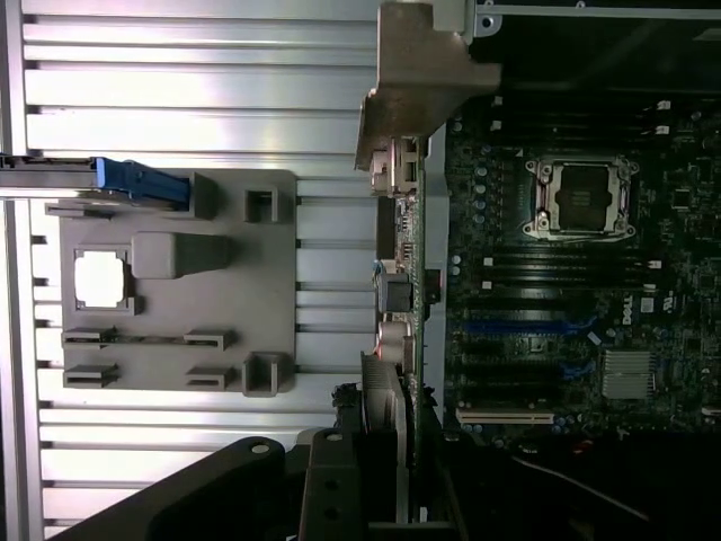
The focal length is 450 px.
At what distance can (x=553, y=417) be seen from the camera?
0.40m

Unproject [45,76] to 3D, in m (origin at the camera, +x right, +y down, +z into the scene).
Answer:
(-0.288, -0.184, 0.403)

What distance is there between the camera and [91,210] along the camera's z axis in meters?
0.38

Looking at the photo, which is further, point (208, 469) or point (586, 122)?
point (586, 122)

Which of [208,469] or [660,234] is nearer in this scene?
[208,469]

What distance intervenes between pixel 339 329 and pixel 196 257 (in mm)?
155

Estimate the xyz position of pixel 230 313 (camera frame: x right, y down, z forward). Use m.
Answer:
(-0.120, 0.035, 0.413)

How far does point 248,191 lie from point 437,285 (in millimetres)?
193

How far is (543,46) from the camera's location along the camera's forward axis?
28.6cm

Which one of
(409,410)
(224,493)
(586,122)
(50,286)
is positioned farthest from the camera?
(50,286)

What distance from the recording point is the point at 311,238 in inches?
16.20

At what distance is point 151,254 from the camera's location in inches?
10.57

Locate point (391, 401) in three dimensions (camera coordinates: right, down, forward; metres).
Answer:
(0.009, 0.036, 0.128)

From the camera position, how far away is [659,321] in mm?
401

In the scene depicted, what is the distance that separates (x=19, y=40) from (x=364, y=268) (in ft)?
1.24

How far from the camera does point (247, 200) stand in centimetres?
36.6

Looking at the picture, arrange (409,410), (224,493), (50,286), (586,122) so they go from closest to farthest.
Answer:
(224,493) → (409,410) → (586,122) → (50,286)

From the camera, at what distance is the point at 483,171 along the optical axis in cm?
38.2

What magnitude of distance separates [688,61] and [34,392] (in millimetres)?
624

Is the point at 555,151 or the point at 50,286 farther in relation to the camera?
the point at 50,286

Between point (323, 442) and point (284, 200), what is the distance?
0.31 m

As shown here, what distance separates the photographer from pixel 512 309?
0.40 metres

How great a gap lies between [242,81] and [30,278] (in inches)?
10.75
